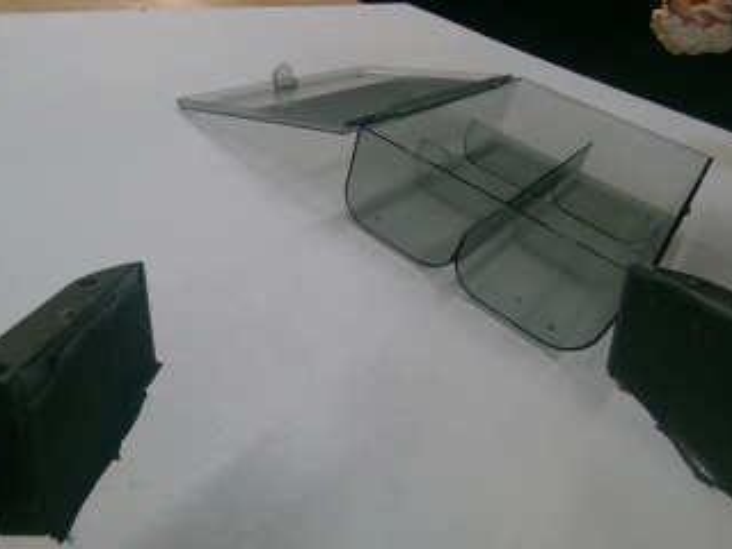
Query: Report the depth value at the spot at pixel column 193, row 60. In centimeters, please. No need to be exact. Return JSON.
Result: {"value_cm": 35}
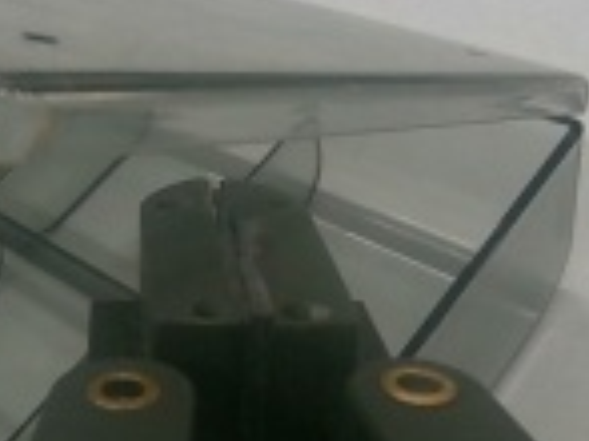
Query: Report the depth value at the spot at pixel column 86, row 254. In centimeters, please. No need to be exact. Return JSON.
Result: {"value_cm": 22}
